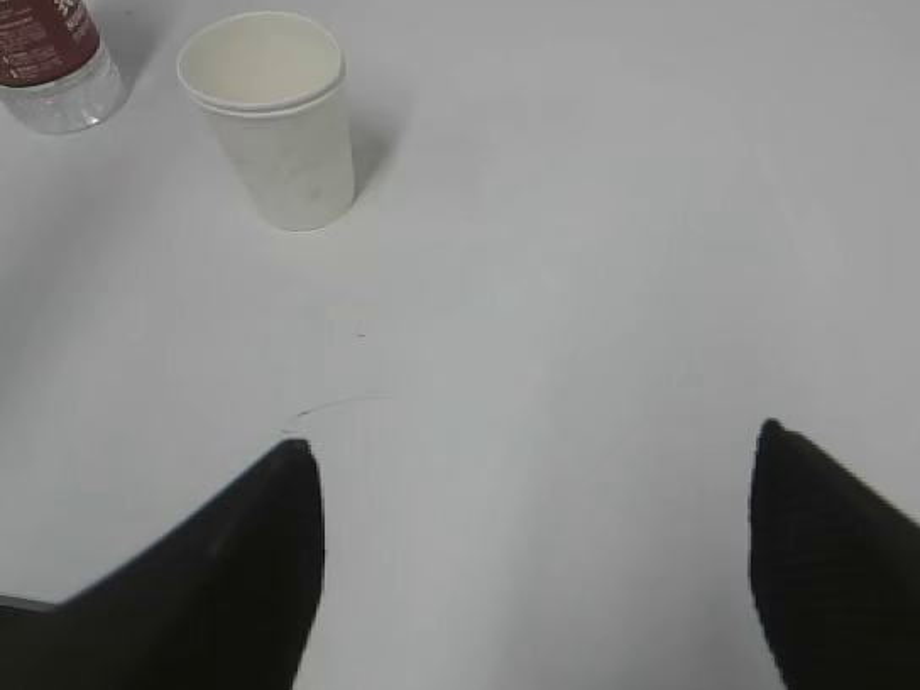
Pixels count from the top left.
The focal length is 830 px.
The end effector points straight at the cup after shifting 11 centimetres left and 0 centimetres up.
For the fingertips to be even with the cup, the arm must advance 27 centimetres.
